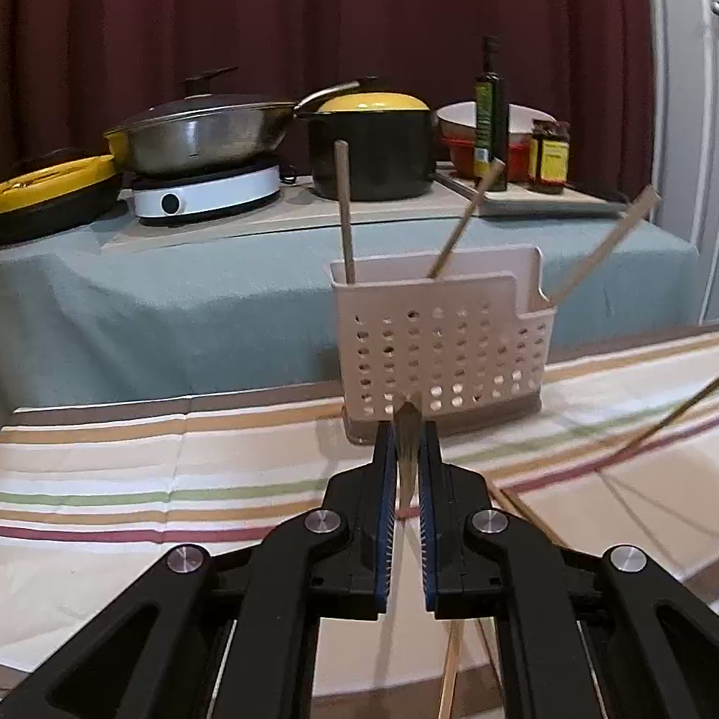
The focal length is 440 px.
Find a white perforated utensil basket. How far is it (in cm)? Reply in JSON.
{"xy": [465, 337], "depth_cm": 34.8}
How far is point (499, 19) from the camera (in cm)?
89.3
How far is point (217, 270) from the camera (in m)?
0.533
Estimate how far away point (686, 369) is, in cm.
46.5
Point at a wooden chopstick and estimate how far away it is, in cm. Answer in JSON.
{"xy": [497, 166], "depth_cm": 28.1}
